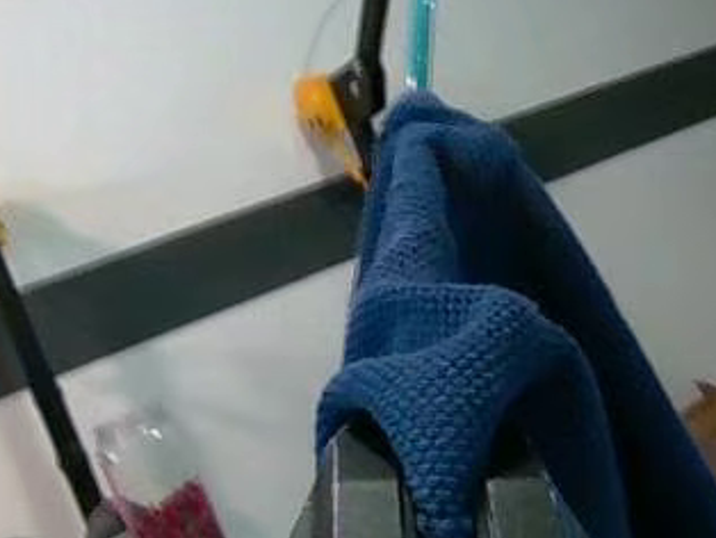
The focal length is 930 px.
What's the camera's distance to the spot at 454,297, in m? The spot at 454,297 sits about 0.098 m away.
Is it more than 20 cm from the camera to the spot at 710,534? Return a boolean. false
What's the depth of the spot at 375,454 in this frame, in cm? Roughly 8.1 cm.
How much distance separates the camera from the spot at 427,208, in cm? The depth is 11.5 cm.
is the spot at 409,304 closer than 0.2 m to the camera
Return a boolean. true
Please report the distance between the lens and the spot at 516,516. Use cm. About 7.7 cm from the camera.
